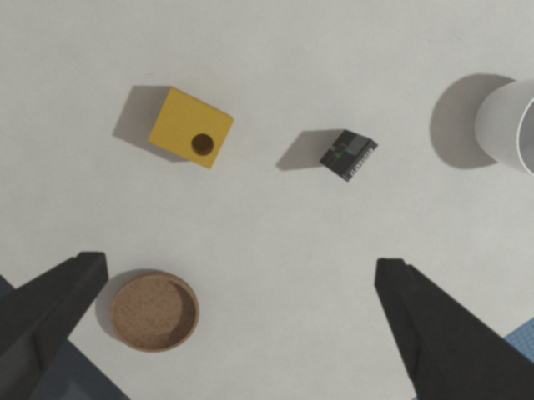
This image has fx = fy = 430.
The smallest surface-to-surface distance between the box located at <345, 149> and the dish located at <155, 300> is 20 centimeters.
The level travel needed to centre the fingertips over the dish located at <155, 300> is 21 centimeters.
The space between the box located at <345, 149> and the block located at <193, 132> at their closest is 11 centimeters.
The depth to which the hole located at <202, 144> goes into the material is 3 centimeters.
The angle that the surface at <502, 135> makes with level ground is 88°.
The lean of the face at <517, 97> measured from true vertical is 2°.
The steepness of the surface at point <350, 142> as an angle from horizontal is 90°.
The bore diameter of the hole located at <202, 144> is 2 centimeters.
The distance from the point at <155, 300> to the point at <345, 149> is 27 centimeters.
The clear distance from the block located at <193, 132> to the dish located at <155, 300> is 13 centimeters.
